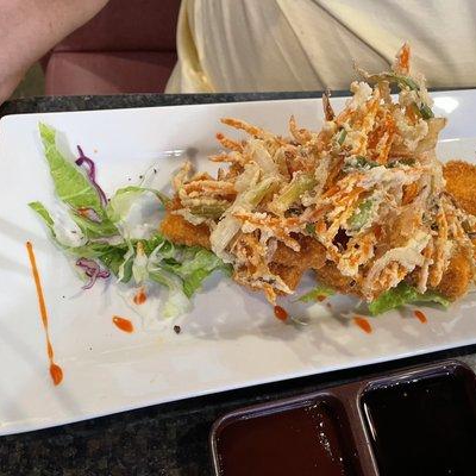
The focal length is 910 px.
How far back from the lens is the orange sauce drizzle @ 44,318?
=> About 0.476 m from the camera.
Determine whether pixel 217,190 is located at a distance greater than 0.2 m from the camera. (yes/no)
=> Yes
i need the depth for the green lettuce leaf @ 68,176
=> Somewhere near 0.512 m.
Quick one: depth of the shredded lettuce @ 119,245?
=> It's roughly 0.504 m from the lens.
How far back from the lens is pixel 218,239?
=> Somewhere near 0.485 m.
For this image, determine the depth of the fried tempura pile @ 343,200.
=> Looks like 0.467 m.
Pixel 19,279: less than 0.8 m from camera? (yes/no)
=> Yes
